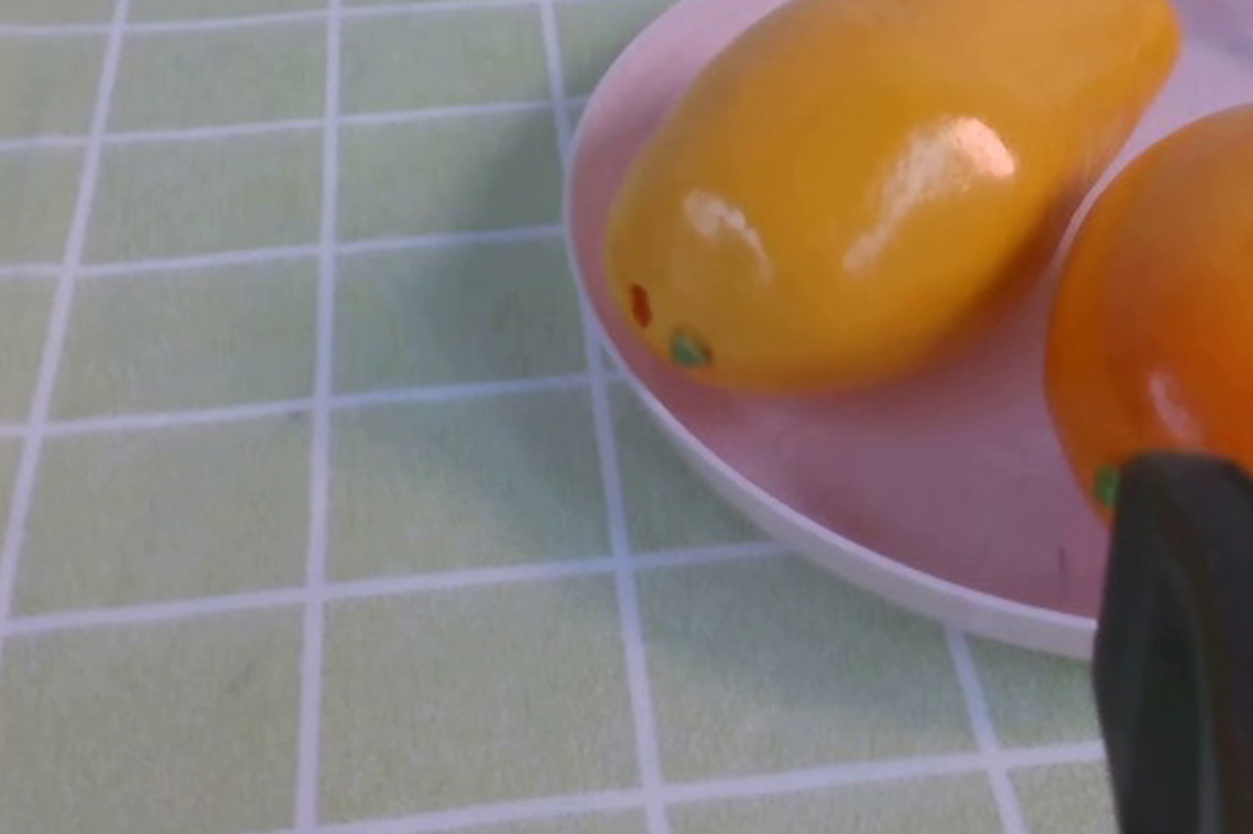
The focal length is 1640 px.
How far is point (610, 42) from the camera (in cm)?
36.3
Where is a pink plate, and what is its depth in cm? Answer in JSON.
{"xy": [955, 514], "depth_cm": 26.2}
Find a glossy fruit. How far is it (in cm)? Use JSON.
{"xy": [857, 177], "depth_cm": 24.7}
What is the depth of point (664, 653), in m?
0.247
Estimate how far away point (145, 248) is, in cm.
31.5
